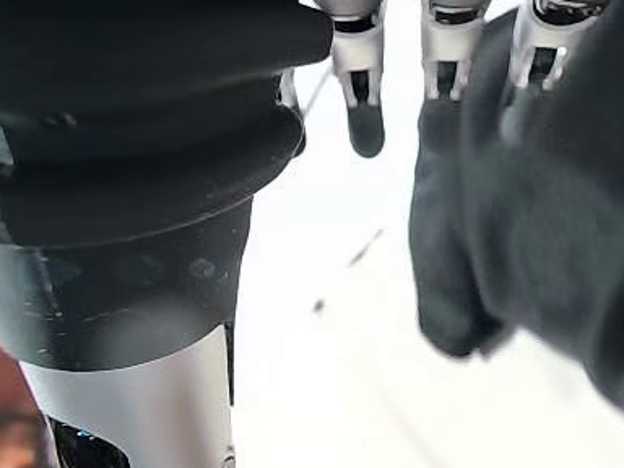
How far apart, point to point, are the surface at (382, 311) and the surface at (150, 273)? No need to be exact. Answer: About 0.43 m.
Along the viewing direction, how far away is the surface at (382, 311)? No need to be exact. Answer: About 0.48 m.
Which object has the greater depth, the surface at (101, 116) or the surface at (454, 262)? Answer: The surface at (454, 262).
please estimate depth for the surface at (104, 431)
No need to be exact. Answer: About 0.08 m.
